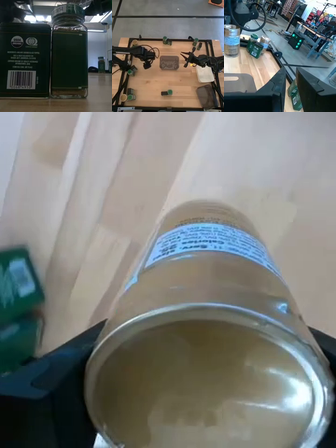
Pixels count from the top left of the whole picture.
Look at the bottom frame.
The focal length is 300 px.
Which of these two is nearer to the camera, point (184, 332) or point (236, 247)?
point (184, 332)

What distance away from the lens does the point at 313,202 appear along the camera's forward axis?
223 millimetres

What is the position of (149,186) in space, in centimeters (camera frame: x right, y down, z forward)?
(-1.6, -7.6, 25.0)

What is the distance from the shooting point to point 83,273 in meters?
0.28

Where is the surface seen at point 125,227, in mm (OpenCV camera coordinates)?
(-37, -46, 263)

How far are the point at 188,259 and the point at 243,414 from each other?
4.4cm

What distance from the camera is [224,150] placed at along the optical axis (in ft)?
0.75

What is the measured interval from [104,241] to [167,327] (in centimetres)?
21.2

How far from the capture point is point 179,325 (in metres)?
0.07

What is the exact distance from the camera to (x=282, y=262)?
239mm

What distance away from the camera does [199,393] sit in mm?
80

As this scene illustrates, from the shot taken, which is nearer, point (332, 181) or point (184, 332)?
point (184, 332)

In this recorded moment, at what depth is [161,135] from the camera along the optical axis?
237mm

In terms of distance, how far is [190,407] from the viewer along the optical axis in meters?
0.08

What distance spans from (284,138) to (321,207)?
2.24 inches

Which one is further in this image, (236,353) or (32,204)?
(32,204)

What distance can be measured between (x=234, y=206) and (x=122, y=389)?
19.0 centimetres
